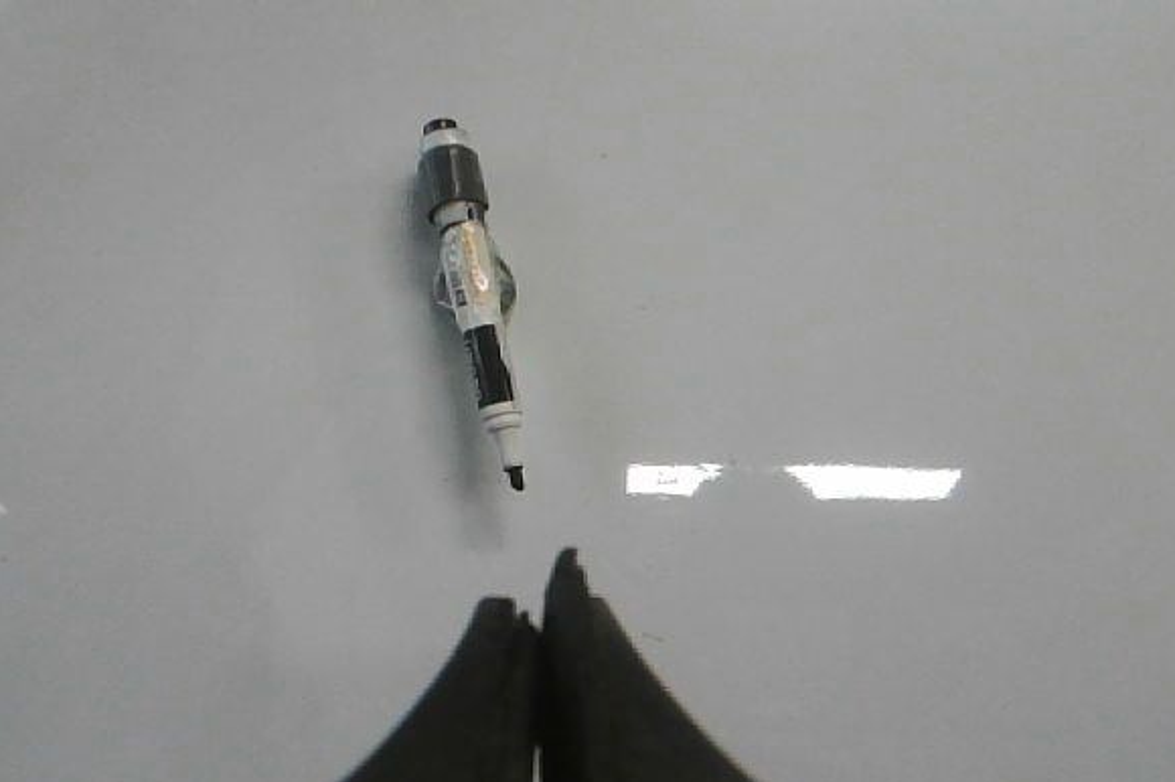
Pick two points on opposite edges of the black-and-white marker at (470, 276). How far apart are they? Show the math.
Real span ≈ 12.3 cm
Opposite edges: (425, 123), (519, 440)
Span in pixels = sqrt((519 - 425)^2 + (440 - 123)^2) = 331 px
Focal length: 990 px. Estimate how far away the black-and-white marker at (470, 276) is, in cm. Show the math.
Distance = focal length * real span / span in pixels = 990 * 12.3 / 331 = 36.8 cm
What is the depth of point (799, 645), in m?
0.36
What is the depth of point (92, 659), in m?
0.36
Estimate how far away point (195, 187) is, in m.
0.39
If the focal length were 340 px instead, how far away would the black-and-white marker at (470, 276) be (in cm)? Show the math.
Distance = focal length * real span / span in pixels = 340 * 12.3 / 331 = 12.6 cm
